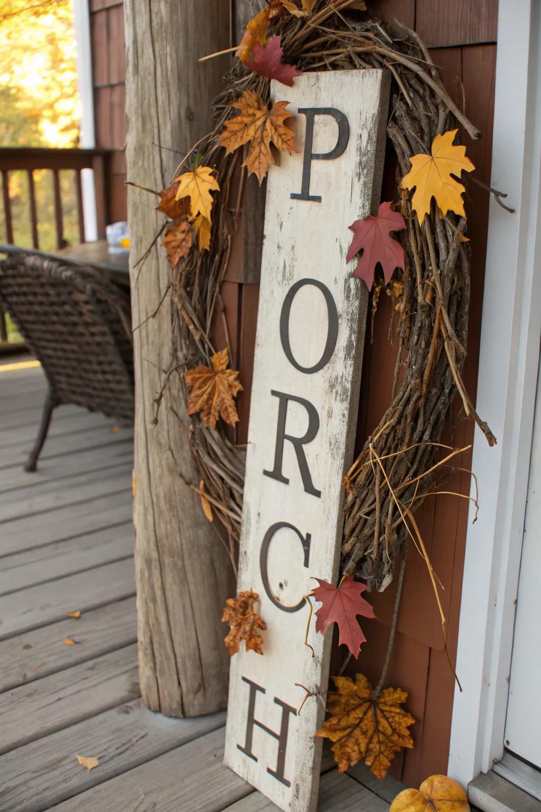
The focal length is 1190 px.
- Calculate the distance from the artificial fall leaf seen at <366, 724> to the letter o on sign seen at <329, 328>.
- The direct distance between the artificial fall leaf seen at <366, 724> and the letter o on sign seen at <329, 328> works out to 0.72 metres.
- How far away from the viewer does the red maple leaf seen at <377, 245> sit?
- The scene depth at the red maple leaf seen at <377, 245> is 1.84 metres.
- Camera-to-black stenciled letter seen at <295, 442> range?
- Measured from the camera, the black stenciled letter seen at <295, 442> is 2.01 metres away.
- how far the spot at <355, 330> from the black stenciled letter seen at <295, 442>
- The straight-line distance between the spot at <355, 330> and the black stenciled letter seen at <295, 442> is 0.23 metres.
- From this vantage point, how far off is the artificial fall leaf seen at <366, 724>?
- The distance between the lens and the artificial fall leaf seen at <366, 724> is 2.12 metres.
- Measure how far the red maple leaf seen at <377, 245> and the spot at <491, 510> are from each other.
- The distance from the red maple leaf seen at <377, 245> to the spot at <491, 510> is 0.47 metres.
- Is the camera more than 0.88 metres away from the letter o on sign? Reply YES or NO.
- YES.
